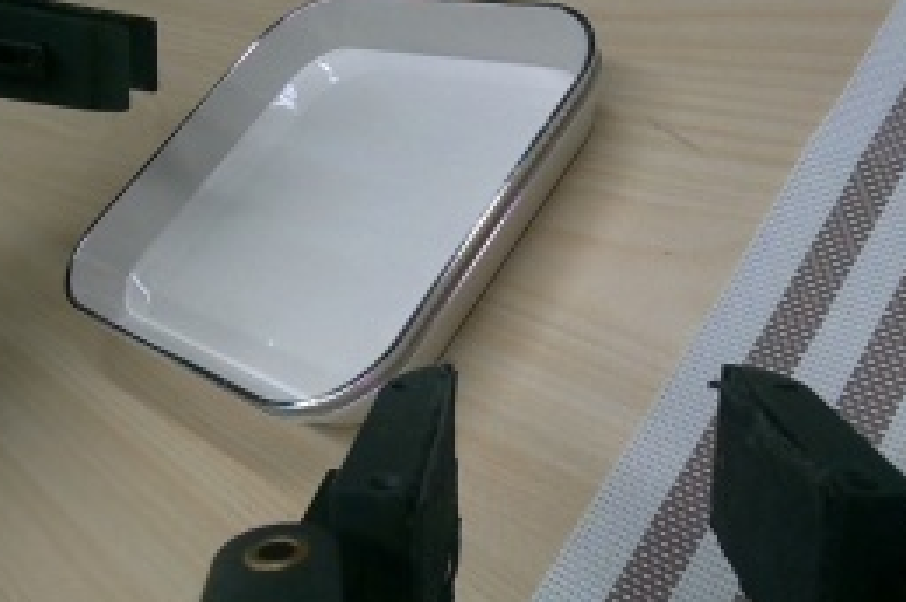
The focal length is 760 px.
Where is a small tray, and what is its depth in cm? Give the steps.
Location: (295, 246)
Opposite edges: (207, 376), (459, 1)
Apparent size = √((459 − 207)² + (376 − 1)²) = 452 px
Actual size ≈ 15.0 cm
Depth = focal length × actual size / apparent size = 760 × 15.0 / 452 = 25.2 cm
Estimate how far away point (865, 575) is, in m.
0.065
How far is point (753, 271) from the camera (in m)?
0.190
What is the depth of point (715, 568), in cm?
15.5
